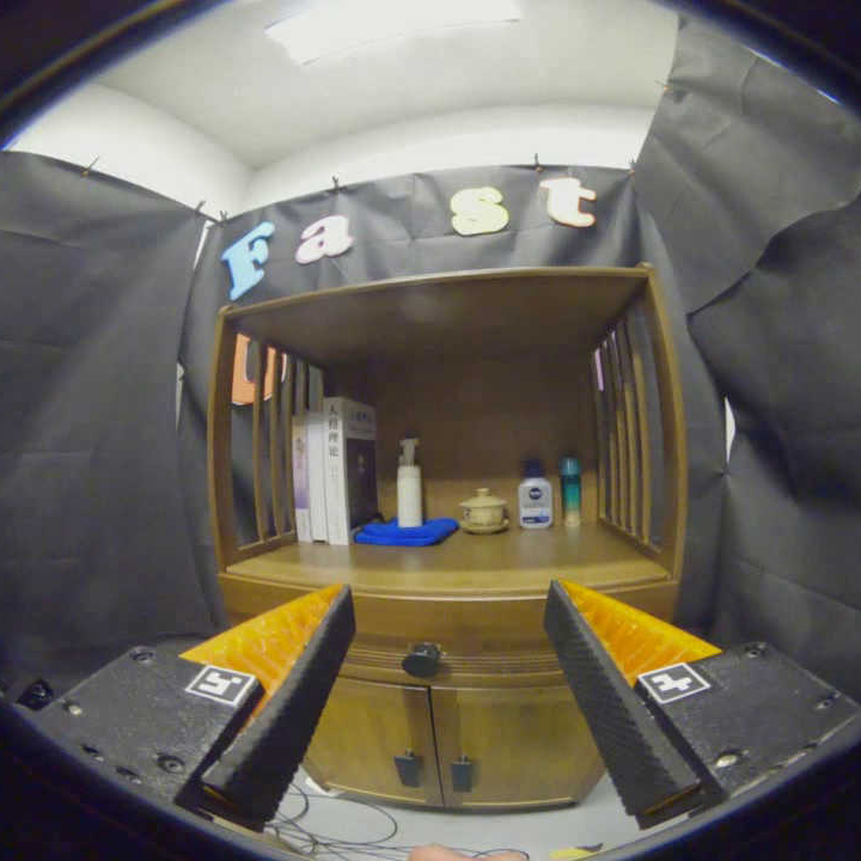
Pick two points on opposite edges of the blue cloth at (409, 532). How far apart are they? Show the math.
Real size ≈ 17.9 cm
Edges: (356, 534), (453, 531)
Size in the image = √((453 - 356)² + (534 - 531)²) = 97 px
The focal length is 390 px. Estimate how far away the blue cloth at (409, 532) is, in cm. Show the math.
Depth = focal length × real size / size in the image = 390 × 17.9 / 97 = 72.0 cm
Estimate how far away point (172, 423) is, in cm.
112.9
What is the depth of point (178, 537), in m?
1.067
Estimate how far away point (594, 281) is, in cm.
42.5
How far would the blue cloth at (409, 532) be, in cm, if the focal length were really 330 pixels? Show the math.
Depth = focal length × real size / size in the image = 330 × 17.9 / 97 = 60.9 cm
